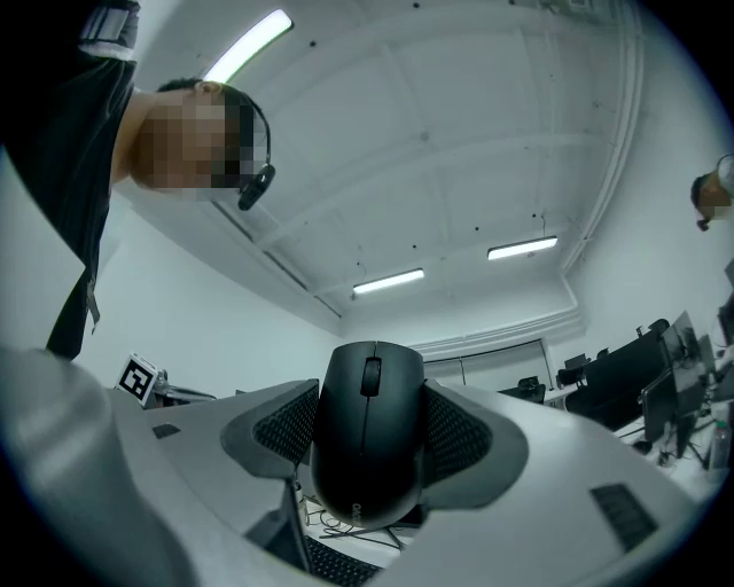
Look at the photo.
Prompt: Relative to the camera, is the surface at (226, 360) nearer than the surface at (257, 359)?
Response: Yes

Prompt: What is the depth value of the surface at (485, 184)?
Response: 6.2 ft

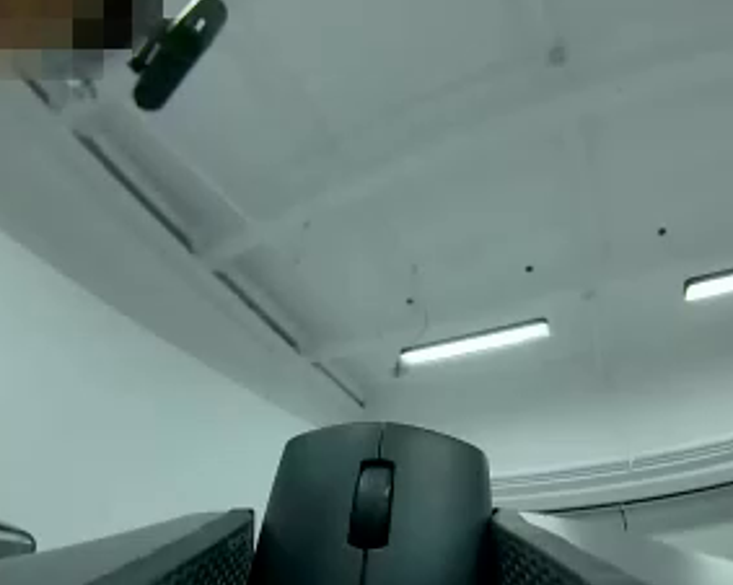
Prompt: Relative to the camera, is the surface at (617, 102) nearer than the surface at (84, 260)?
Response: Yes

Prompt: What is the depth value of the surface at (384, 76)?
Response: 7.0 ft

